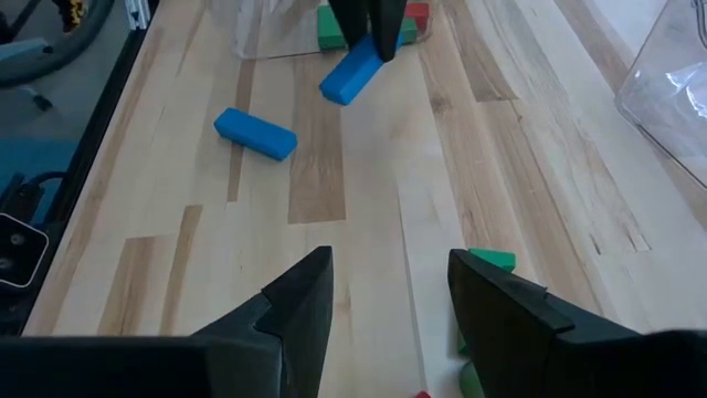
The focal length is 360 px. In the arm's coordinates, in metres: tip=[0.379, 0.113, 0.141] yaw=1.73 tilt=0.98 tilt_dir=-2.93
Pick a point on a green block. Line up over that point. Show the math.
Green block: at (329, 37)
Where the gripper would land: (395, 359)
Gap right in the image ≈ -0.055 m
Gap up in the image ≈ 0.315 m
Image right, in the arm's axes = (cos(yaw), sin(yaw)) = (cos(1.73), sin(1.73)) = (-0.159, 0.987)
Image up, in the arm's axes = (-sin(yaw), cos(yaw)) = (-0.987, -0.159)
Move = gap right * image right + gap up * image up = -0.055 * (-0.159, 0.987) + 0.315 * (-0.987, -0.159) = (-0.302, -0.104) m
Goal = tip + move = (0.379, 0.113) + (-0.302, -0.104) = (0.077, 0.009) m
Length of the move = sqrt((-0.302)^2 + (-0.104)^2) = 0.319 m
Lined up before the move (within 0.02 m)? 0.319 >= 0.02, so no
